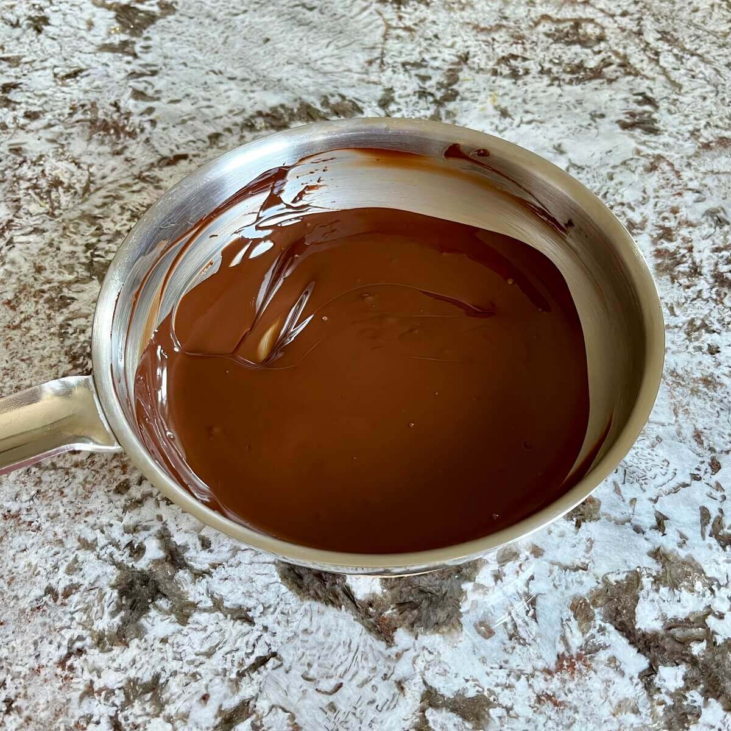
Q1. Need depth of the dark brown chocolate at (369, 381) from the camera.
A1. ~0.369 metres

Q2. What's the dark brown chocolate at (369, 381)'s width?
A2. ~0.160 metres

